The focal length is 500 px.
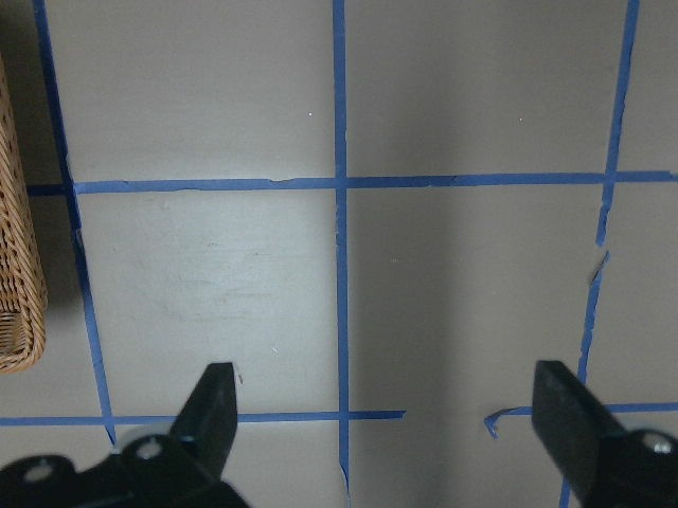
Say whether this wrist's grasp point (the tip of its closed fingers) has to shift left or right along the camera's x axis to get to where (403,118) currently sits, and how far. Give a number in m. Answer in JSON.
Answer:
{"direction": "right", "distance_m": 0.034}

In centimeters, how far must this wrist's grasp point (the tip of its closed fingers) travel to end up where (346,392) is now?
33.8

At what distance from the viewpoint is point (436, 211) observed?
1.421ft

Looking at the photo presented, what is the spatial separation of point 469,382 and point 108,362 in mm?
347

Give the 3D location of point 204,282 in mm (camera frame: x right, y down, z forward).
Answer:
(-129, 27, 449)

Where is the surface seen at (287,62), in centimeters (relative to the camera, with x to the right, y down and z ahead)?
(-4.8, -15.2, 39.7)

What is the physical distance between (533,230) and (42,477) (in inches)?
16.41

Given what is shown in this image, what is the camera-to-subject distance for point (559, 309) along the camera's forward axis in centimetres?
46.0

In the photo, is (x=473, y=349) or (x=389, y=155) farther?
(x=473, y=349)

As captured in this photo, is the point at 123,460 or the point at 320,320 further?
the point at 320,320

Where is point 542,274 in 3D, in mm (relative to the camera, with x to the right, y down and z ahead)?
(177, 20, 450)

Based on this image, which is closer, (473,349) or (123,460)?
(123,460)

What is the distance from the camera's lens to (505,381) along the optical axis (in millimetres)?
481

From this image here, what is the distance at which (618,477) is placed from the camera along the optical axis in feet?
0.281

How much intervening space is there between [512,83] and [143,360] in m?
0.412

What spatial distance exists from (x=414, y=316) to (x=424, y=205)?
0.105 m

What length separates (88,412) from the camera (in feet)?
1.593

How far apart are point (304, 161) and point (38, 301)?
0.811 feet

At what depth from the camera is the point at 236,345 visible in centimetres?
46.7

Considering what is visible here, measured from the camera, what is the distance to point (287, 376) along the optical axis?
47.7 centimetres

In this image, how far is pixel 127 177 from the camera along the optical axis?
0.421m

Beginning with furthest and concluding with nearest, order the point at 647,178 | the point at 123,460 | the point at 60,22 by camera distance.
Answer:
the point at 647,178 > the point at 60,22 > the point at 123,460

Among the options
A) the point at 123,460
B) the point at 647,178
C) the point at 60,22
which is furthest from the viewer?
the point at 647,178

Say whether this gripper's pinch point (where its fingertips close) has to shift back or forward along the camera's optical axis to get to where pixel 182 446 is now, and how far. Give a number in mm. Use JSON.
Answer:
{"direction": "back", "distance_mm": 52}

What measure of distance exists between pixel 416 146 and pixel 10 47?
1.099ft

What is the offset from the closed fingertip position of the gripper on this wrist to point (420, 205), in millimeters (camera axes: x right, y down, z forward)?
(51, -79, 272)

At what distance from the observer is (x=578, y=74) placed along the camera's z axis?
40.2 cm
